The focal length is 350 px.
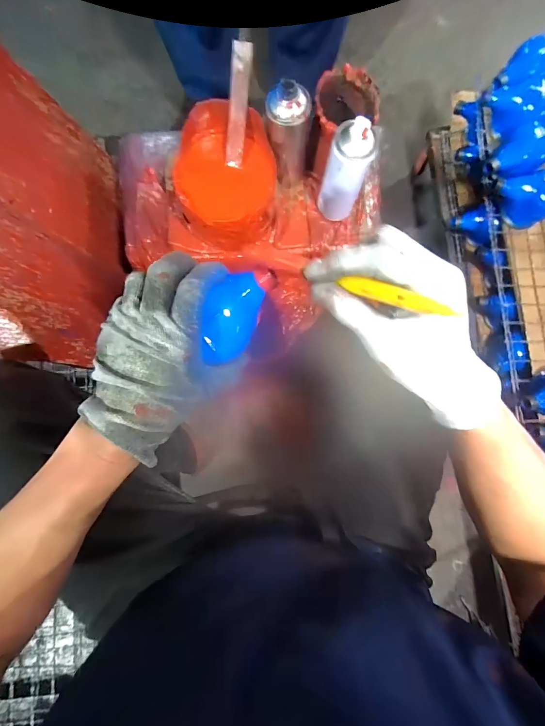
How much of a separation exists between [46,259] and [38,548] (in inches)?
16.93

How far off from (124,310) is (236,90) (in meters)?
0.413

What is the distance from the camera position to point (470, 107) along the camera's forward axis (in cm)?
71.4

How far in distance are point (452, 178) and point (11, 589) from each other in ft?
3.212

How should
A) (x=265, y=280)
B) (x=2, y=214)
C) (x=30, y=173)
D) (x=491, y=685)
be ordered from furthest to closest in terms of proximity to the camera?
(x=30, y=173)
(x=2, y=214)
(x=265, y=280)
(x=491, y=685)

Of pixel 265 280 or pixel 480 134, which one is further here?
pixel 480 134

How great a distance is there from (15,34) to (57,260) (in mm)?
810

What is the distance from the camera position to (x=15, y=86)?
540 mm

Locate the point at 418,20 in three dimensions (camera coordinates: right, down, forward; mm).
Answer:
(404, -946, 959)

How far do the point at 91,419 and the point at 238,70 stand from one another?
1.665 ft

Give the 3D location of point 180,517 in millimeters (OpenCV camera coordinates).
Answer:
(-113, 189, 425)

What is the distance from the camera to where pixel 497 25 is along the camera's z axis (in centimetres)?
98.7

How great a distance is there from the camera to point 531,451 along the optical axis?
0.283m

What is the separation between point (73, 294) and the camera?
0.537 metres

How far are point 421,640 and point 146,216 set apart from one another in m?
0.663

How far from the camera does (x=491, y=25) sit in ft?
3.241

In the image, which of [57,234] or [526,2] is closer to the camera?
[57,234]

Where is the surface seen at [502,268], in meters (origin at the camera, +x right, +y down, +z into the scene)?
(0.418, -0.172, 0.632)

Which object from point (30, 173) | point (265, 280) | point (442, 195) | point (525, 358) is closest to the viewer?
point (265, 280)

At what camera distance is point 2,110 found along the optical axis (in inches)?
19.89

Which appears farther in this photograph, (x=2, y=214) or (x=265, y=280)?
(x=2, y=214)

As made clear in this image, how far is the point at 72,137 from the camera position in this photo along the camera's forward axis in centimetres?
65.8

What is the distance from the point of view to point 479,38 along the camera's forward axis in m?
0.982
